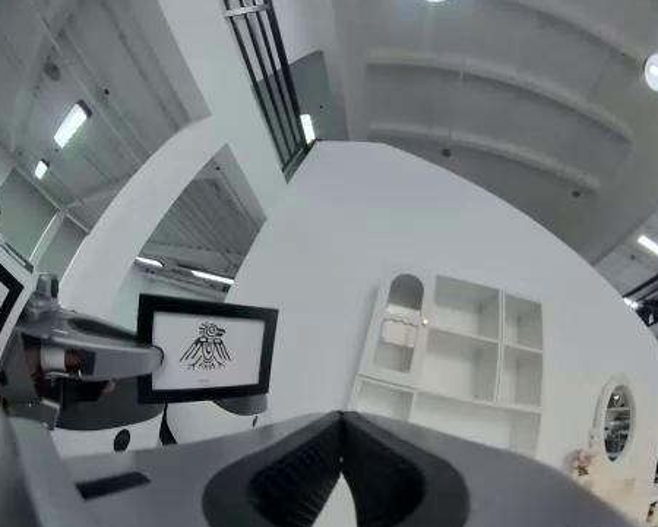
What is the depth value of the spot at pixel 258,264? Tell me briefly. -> Estimated at 1.74 m.
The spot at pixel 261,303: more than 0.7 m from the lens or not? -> yes
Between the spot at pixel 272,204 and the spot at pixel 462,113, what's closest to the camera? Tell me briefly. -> Going with the spot at pixel 272,204.
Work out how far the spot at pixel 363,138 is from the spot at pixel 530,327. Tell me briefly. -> Straight line: 4.63 m.
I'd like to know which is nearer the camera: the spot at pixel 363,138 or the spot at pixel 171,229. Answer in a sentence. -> That's the spot at pixel 171,229.
